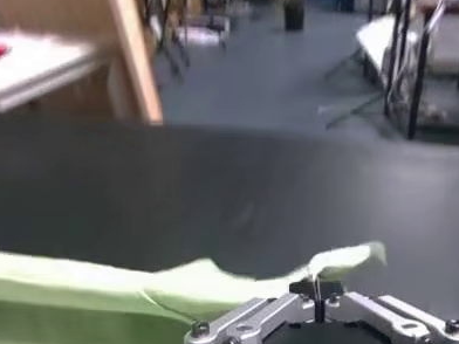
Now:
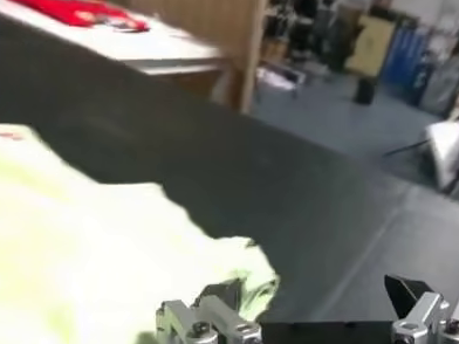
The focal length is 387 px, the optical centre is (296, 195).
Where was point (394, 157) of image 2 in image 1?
[335, 75]
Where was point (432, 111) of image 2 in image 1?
[366, 12]
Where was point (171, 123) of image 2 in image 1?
[21, 155]
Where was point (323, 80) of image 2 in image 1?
[249, 18]
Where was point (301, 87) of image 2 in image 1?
[228, 34]
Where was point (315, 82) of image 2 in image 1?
[241, 23]
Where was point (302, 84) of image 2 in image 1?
[229, 30]
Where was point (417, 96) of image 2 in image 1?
[349, 1]
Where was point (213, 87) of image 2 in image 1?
[107, 82]
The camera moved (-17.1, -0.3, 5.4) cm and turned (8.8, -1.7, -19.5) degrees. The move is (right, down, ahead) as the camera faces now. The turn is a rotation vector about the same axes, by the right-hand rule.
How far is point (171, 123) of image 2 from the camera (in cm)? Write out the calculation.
Same point in image 1: (21, 155)
Lens distortion: small
With the camera's turn undone = (21, 155) rotated by (-8.8, 1.7, 19.5) degrees = (61, 130)
Shift in x = 61 - 171 = -110 px
Pixels from centre = 61 - 296 = -235 px
Depth = (focal length * move right - pixels from centre * move ahead) / shift = (387 * (-17.1) - (-235) * 5.4) / (-110) = (-6617.7 - (-1269)) / (-110) = -5348.7 / (-110) = 48.6 cm
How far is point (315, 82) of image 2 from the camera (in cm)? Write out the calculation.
Same point in image 1: (241, 23)
Lens distortion: small
With the camera's turn undone = (241, 23) rotated by (-8.8, 1.7, 19.5) degrees = (303, 83)
Shift in x = 303 - 315 = -12 px
Pixels from centre = 303 - 296 = 7 px
Depth = (focal length * move right - pixels from centre * move ahead) / shift = (387 * (-17.1) - 7 * 5.4) / (-12) = (-6617.7 - 37.8) / (-12) = -6655.5 / (-12) = 554.6 cm
